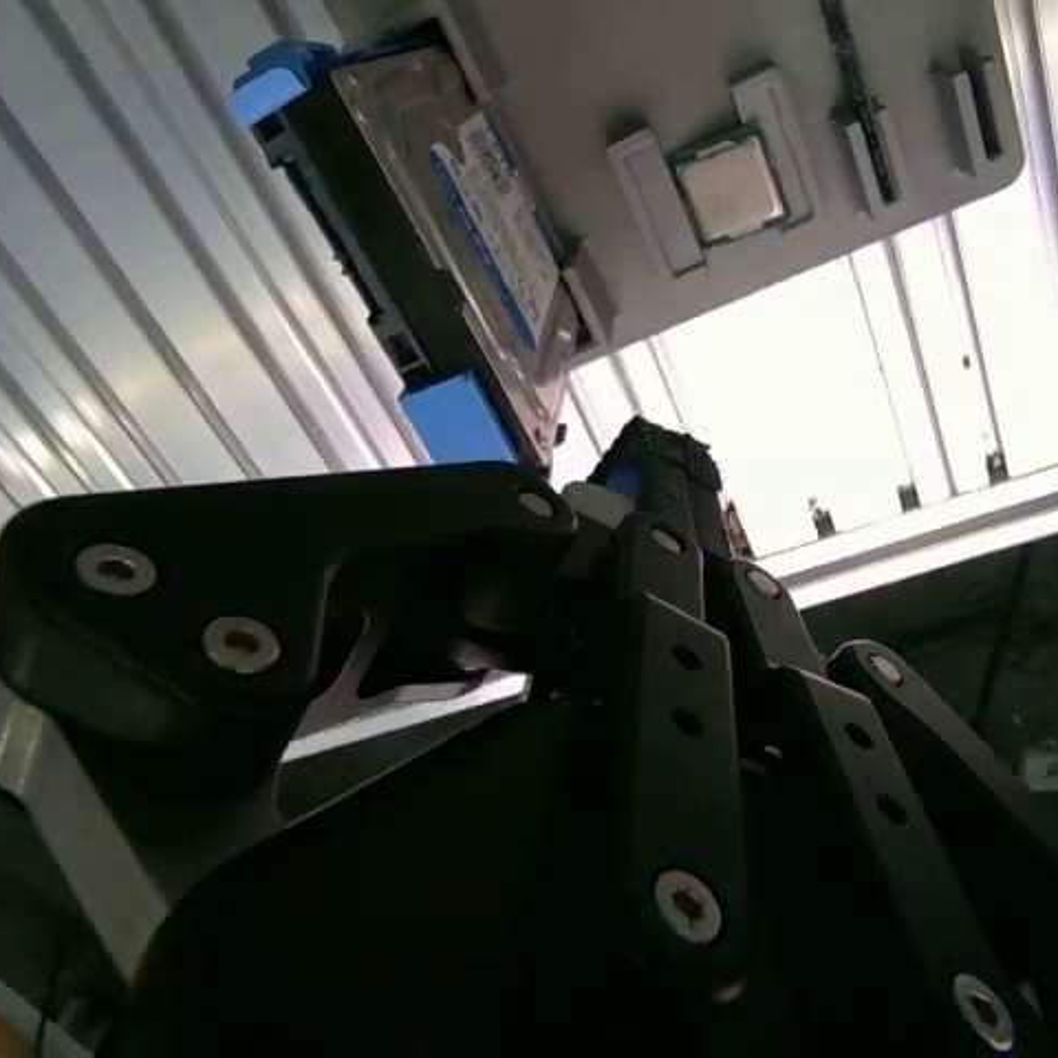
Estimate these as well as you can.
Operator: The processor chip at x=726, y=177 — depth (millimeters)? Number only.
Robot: 315
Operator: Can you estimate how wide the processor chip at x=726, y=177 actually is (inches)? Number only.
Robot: 1.2
